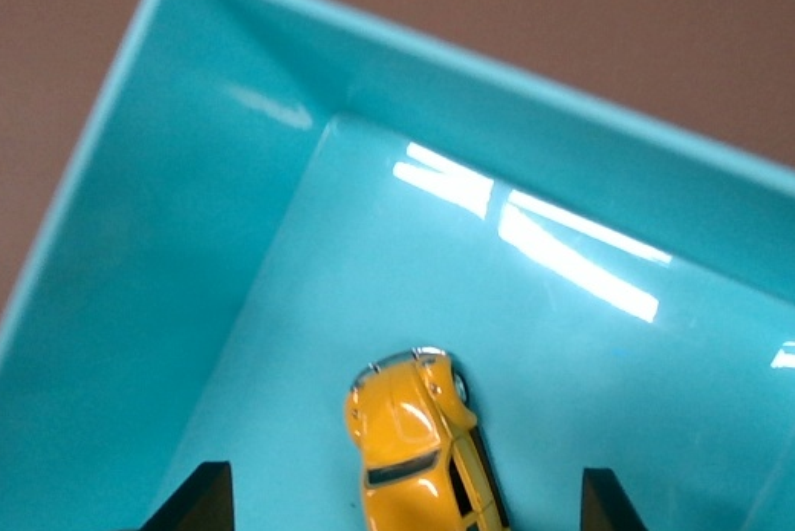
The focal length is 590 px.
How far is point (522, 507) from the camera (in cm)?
23.2
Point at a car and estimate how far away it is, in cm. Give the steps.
Location: (431, 505)
Edges: (368, 523), (495, 481)
Size in the image = √((495 − 368)² + (523 − 481)²) = 134 px
Physical size ≈ 5.0 cm
Distance from the camera = focal length × physical size ÷ size in the image = 590 × 5.0 ÷ 134 = 22.0 cm
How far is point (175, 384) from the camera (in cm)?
25.4
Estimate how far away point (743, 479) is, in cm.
20.7
